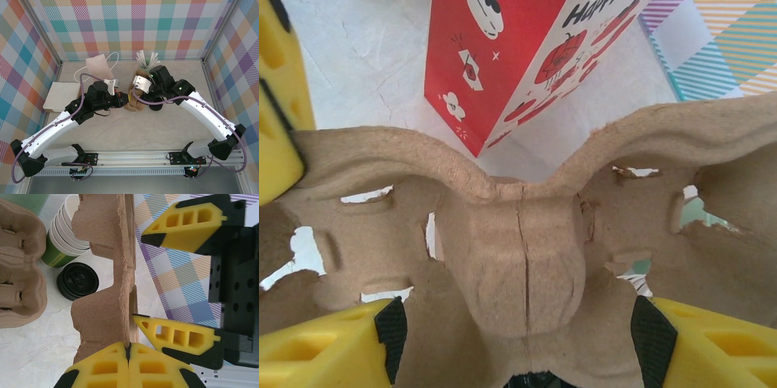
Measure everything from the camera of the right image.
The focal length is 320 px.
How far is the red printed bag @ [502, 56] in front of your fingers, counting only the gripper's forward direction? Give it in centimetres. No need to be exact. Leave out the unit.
20

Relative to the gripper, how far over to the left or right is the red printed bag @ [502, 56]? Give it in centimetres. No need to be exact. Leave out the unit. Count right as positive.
-1

